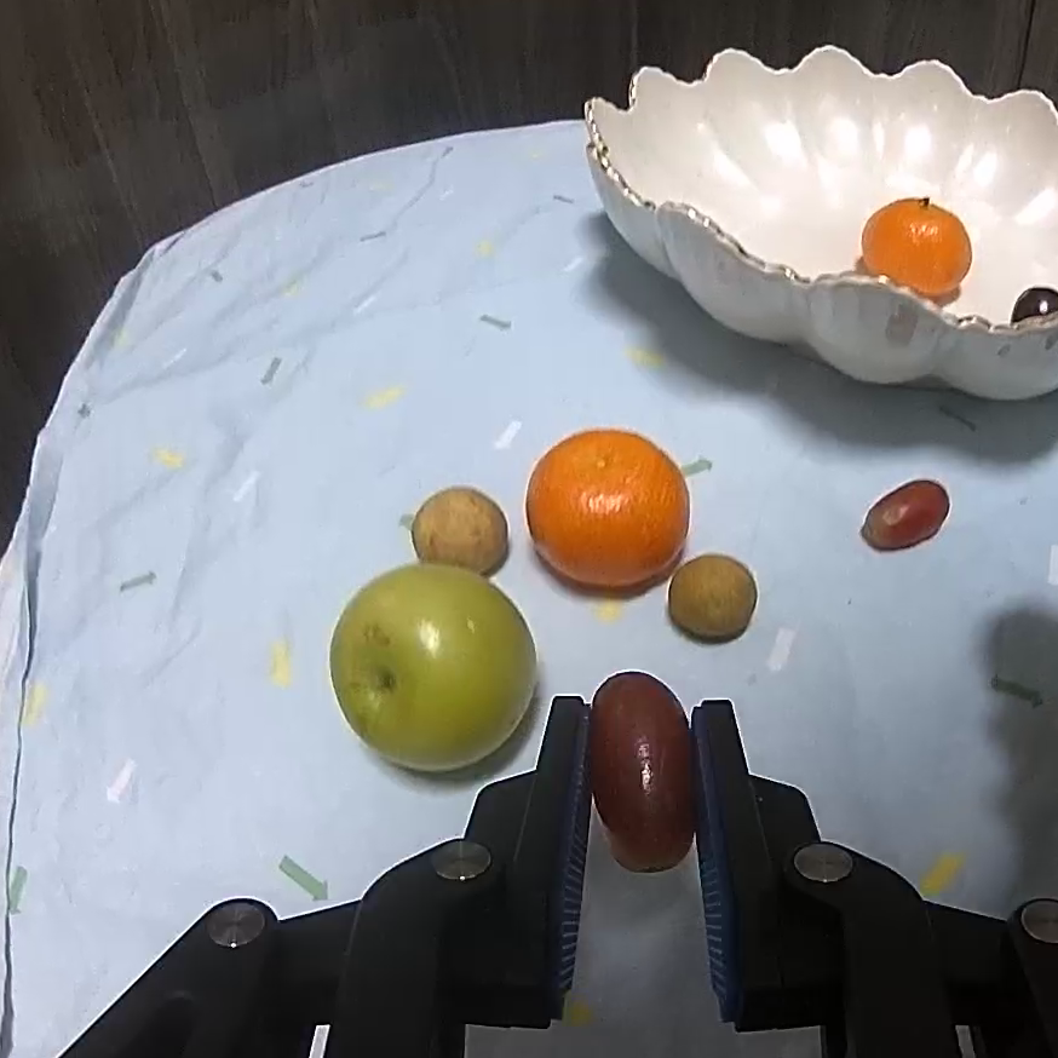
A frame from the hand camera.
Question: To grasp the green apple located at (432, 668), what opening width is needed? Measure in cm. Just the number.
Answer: 4.8

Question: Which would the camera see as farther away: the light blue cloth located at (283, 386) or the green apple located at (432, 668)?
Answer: light blue cloth

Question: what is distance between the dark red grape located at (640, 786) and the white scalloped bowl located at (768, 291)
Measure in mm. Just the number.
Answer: 162

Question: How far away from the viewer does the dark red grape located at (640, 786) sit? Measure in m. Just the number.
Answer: 0.103

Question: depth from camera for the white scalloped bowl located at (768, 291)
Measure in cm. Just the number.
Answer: 21.6

